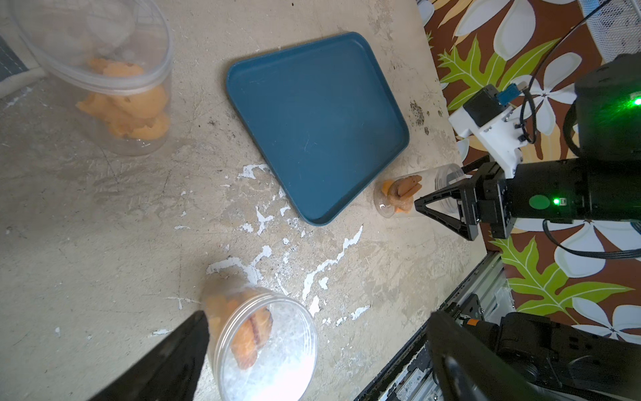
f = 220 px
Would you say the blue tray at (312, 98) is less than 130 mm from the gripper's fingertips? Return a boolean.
false
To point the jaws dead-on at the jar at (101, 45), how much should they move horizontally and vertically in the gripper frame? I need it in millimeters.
115 mm left and 102 mm up
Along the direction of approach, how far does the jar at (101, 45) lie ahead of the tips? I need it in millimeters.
78 mm
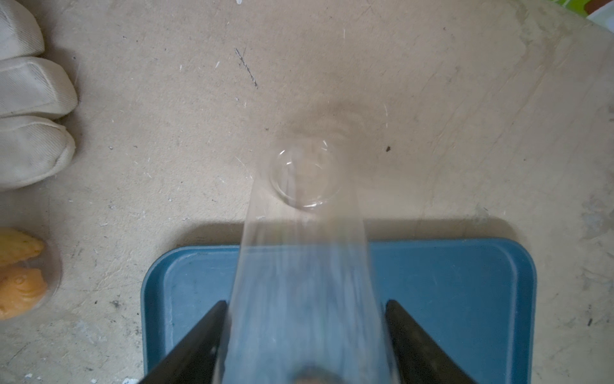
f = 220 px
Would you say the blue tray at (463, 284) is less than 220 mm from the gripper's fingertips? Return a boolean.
true
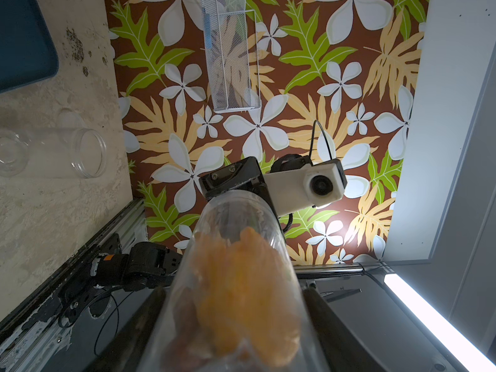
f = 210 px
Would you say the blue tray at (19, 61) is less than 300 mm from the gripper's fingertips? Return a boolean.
false
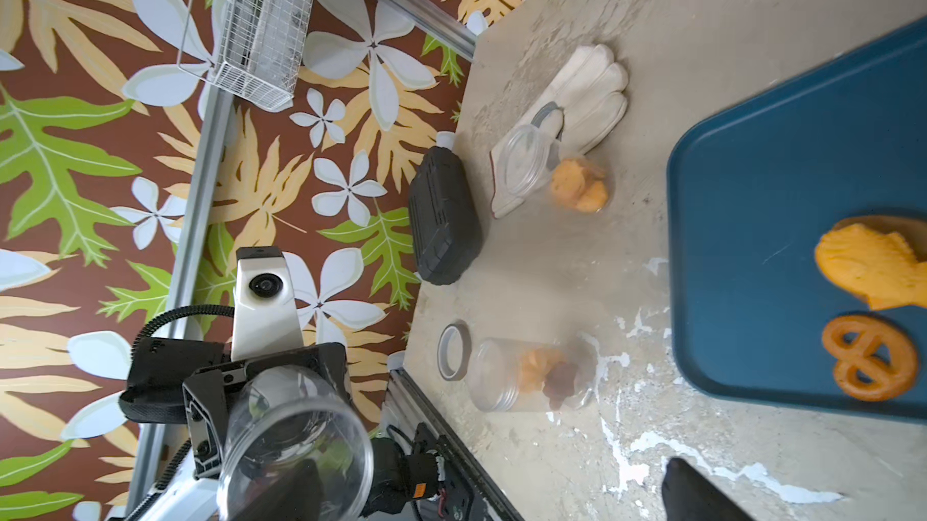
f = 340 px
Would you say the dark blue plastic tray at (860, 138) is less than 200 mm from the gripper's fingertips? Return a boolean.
false
